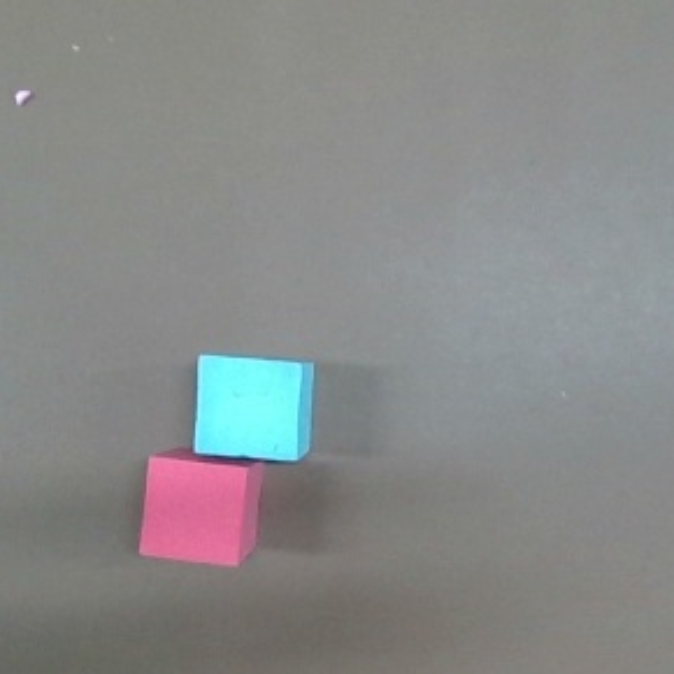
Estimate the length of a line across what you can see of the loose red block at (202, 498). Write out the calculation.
Actual span ≈ 6.3 cm
Edges: (194, 563), (207, 459)
Span in the image = sqrt((207 - 194)^2 + (563 - 459)^2) = 105 px
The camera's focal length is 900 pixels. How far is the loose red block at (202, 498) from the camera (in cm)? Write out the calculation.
Distance from the camera = focal length * actual span / span in the image = 900 * 6.3 / 105 = 54.0 cm
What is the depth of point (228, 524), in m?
0.533
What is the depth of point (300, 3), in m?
0.564
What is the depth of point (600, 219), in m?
0.578
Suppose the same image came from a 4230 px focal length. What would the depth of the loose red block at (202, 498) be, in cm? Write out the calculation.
Distance from the camera = focal length * actual span / span in the image = 4230 * 6.3 / 105 = 253.8 cm
